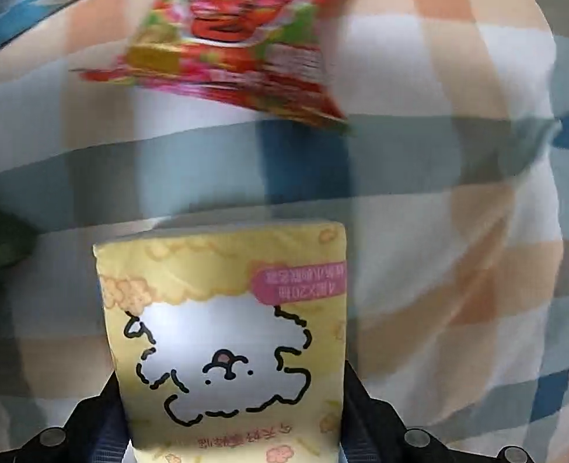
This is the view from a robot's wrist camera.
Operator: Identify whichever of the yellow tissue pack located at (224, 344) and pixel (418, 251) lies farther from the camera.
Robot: Pixel (418, 251).
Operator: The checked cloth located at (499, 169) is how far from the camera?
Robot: 14.0 centimetres.
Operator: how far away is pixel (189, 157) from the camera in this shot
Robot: 13.2 centimetres.
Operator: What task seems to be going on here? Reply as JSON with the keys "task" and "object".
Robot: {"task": "grasping or holding a pack with a gripper", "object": "yellow pack with a cartoon animal"}
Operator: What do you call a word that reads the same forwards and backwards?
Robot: A palindrome
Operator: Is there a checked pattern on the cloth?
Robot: Yes, the cloth has a checked pattern.
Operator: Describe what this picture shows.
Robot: A yellow pack with a fluffy white cartoon animal on it sits between dark gripper fingers above a checked cloth, with a shiny, mostly red packet nearby.
